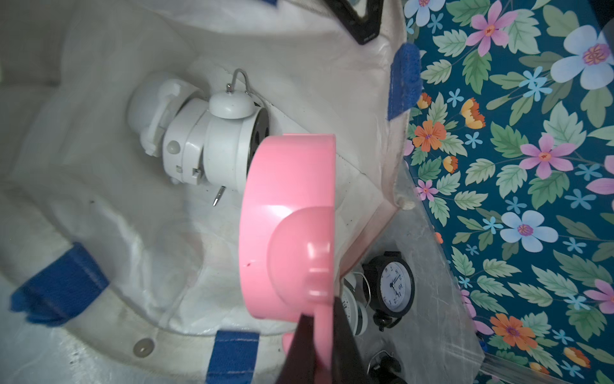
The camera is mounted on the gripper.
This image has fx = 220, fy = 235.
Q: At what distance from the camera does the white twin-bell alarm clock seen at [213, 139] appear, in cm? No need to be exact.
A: 23
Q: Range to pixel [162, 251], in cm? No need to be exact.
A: 22
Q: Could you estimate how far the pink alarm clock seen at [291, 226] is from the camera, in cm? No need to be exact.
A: 8
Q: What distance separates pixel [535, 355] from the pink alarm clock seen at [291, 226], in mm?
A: 718
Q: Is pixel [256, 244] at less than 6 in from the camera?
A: Yes
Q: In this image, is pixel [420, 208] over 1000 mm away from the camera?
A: No
